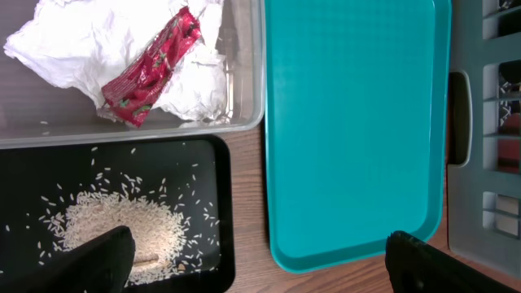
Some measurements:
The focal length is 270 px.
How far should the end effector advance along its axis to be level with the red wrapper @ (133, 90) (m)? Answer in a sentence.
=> Ignoring sideways offset, the red wrapper @ (133, 90) is ahead of the fingertips along the tool axis by 0.168 m.
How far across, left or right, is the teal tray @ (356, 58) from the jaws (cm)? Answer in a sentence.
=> The side offset from the fingertips to the teal tray @ (356, 58) works out to 13.5 cm right.
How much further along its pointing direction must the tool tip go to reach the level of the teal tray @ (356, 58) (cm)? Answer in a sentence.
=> Along the gripper's pointing direction, the teal tray @ (356, 58) lies ahead of the fingertips by 32.0 cm.
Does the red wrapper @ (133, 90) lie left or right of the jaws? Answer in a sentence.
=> To bring the tool in line with the red wrapper @ (133, 90), nudge it left.
